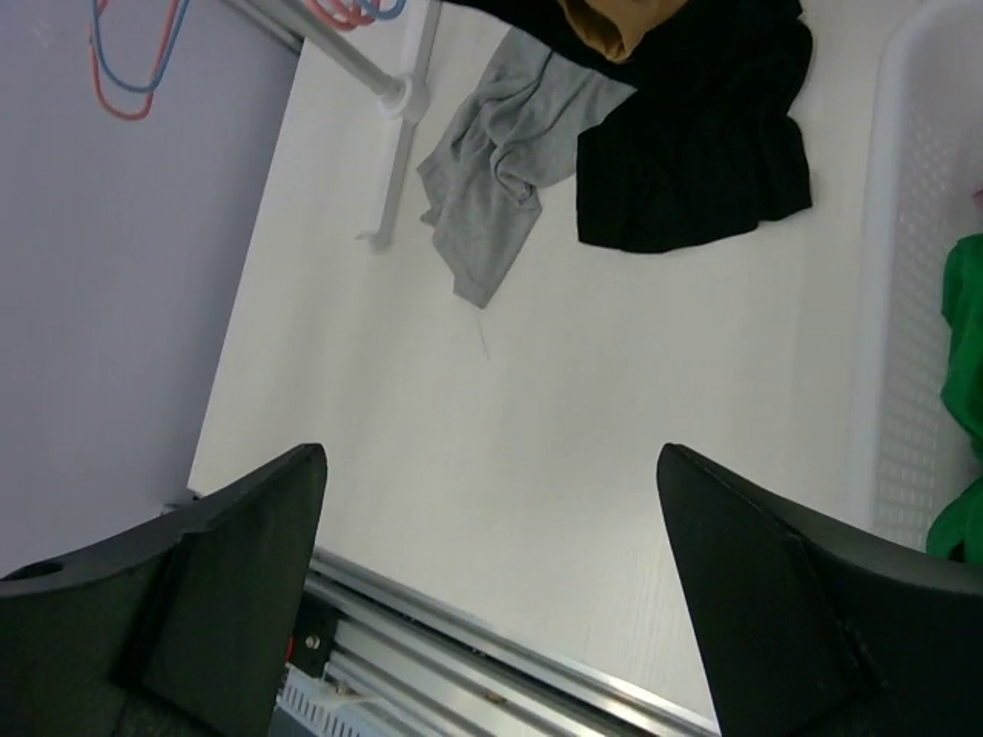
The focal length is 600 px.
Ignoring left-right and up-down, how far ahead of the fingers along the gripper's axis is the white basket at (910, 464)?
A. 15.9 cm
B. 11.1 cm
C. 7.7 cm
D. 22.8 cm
C
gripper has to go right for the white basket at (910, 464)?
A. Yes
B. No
A
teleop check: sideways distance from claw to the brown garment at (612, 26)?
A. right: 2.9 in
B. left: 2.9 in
A
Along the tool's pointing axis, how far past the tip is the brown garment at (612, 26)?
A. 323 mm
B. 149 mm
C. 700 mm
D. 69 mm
A
